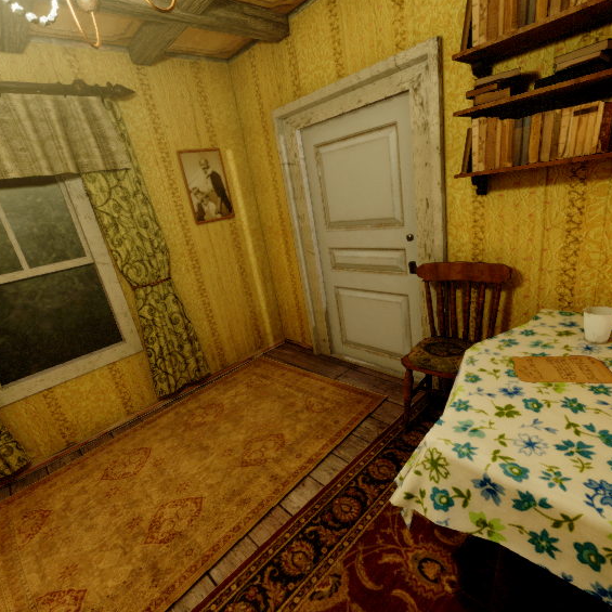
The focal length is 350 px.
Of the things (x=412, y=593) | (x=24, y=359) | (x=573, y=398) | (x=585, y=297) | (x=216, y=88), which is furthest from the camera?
(x=216, y=88)

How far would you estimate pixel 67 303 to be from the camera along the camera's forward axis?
9.13 ft

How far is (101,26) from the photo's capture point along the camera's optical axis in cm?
244

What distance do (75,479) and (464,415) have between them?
272 centimetres

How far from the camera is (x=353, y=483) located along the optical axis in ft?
6.69

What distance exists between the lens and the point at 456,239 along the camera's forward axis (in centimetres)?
227

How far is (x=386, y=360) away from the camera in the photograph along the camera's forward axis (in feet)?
10.4

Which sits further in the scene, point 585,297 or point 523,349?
point 585,297

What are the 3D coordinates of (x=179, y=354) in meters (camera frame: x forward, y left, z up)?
(3.25, 1.18, -0.46)

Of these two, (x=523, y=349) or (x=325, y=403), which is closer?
(x=523, y=349)

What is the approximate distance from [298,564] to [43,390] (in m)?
2.29

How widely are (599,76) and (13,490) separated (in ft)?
13.6

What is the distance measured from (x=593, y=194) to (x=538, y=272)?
18.1 inches

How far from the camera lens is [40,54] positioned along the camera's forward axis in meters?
2.45

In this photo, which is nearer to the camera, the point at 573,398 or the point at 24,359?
the point at 573,398

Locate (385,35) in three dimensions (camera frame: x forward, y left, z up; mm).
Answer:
(2199, -493, 1677)

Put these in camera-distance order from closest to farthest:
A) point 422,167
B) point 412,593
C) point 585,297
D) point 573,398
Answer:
1. point 573,398
2. point 412,593
3. point 585,297
4. point 422,167

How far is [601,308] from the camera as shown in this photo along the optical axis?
58.7 inches

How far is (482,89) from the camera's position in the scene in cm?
169

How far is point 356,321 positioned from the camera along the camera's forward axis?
10.7 ft

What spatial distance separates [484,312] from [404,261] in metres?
0.71

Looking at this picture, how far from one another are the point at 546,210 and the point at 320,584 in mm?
2195

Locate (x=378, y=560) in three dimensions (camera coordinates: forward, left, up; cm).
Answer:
(159, -34, -121)
